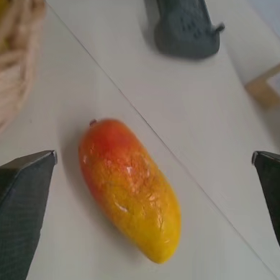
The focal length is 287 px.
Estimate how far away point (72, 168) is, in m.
0.23
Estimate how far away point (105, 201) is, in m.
0.20
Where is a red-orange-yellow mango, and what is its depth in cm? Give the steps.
Location: (129, 188)
Endpoints: (88, 128), (174, 252)
Size in pixels = √((174 - 88)² + (252 - 128)²) = 151 px
Real size ≈ 11.3 cm
Distance from the camera = focal length × real size / size in pixels = 287 × 11.3 / 151 = 21.5 cm
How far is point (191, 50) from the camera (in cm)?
37.2
